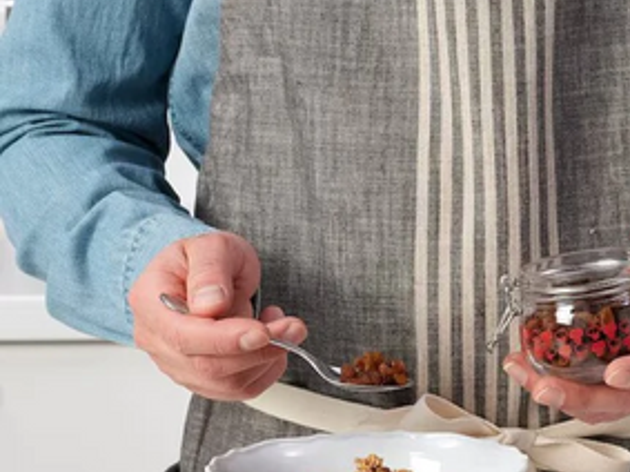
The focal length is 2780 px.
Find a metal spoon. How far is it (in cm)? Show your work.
Position in the image: (301, 355)
Opposite edges: (161, 297), (406, 390)
Apparent size = sqrt((406 - 161)^2 + (390 - 297)^2) = 262 px
True size ≈ 15.4 cm
Depth = focal length * true size / apparent size = 2780 * 15.4 / 262 = 163.4 cm
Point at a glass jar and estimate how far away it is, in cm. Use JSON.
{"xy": [626, 308], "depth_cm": 145.7}
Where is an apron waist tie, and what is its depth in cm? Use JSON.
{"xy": [535, 444], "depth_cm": 159.3}
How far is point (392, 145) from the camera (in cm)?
165.3
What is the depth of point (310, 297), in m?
1.673
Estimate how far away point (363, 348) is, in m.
1.669
